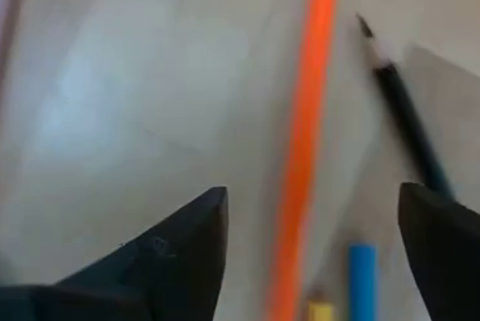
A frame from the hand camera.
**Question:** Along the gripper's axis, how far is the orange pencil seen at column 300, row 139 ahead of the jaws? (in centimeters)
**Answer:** 1.7 centimeters

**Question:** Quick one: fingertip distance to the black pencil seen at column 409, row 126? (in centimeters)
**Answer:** 4.1 centimeters

